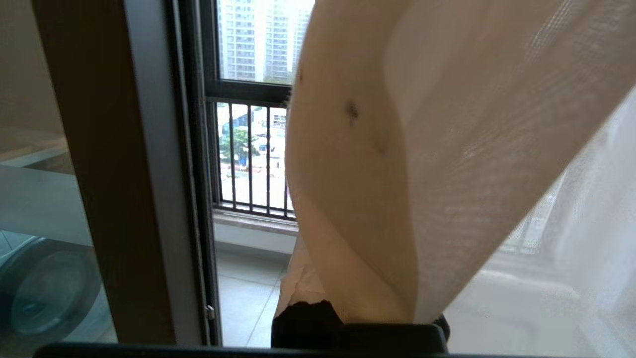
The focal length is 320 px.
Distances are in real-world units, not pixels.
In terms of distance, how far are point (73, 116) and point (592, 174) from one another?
7.006ft

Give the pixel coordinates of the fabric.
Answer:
(446, 148)

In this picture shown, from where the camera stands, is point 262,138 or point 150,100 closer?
point 150,100

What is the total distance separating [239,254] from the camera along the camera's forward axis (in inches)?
87.10

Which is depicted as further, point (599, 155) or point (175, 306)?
point (599, 155)

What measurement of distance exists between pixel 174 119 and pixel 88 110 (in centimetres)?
7.4

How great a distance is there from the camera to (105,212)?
1.049 feet

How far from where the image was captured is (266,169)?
2067 millimetres

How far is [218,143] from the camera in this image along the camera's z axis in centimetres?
205.7

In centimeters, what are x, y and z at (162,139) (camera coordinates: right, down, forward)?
(-15.3, -4.1, 31.4)

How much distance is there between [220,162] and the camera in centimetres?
210.8

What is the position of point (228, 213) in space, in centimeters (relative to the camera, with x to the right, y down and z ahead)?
(-61.5, 21.9, 220.2)

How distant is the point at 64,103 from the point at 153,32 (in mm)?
100

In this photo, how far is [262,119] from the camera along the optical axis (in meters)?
1.94

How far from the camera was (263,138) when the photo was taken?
199.1 cm

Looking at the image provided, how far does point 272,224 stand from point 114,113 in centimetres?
187.6

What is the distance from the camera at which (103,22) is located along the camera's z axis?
0.833 feet
